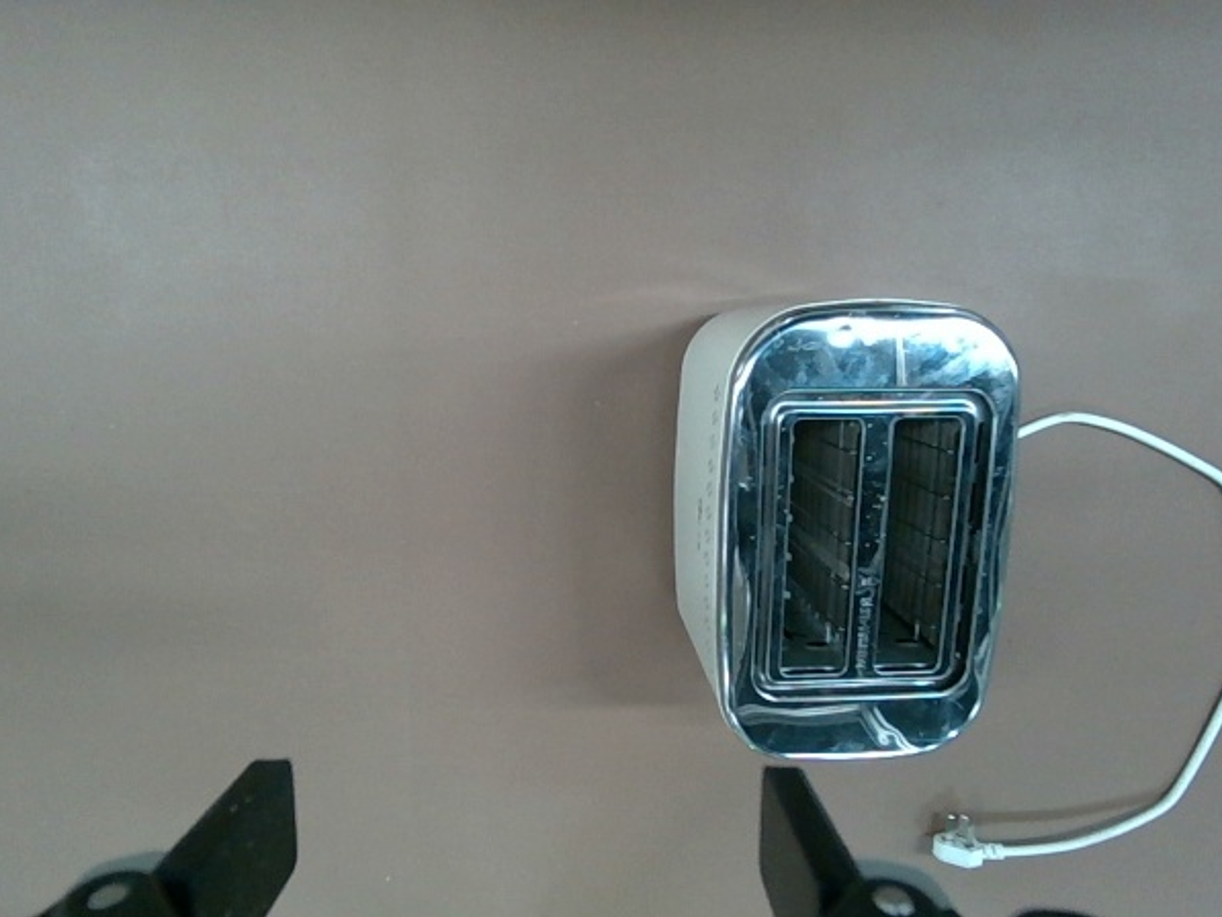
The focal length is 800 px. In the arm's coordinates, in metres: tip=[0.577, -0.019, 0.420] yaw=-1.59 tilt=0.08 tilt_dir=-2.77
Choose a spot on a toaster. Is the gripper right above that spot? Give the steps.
Toaster: pixel (858, 533)
Going straight down, the gripper lands at: (547, 467)
Gap right in the image: about 0.163 m
Gap up in the image: about -0.010 m
Image right, in the arm's axes = (cos(yaw), sin(yaw)) = (cos(-1.59), sin(-1.59)) = (-0.019, -1.000)
Image up, in the arm's axes = (-sin(yaw), cos(yaw)) = (1.000, -0.019)
Move = gap right * image right + gap up * image up = 0.163 * (-0.019, -1.000) + (-0.010) * (1.000, -0.019) = (-0.013, -0.163) m
New position = tip + move = (0.577, -0.019) + (-0.013, -0.163) = (0.564, -0.182) m
Length of the move = sqrt((-0.013)^2 + (-0.163)^2) = 0.164 m
Lined up (within 0.02 m)? 0.164 >= 0.02, so no
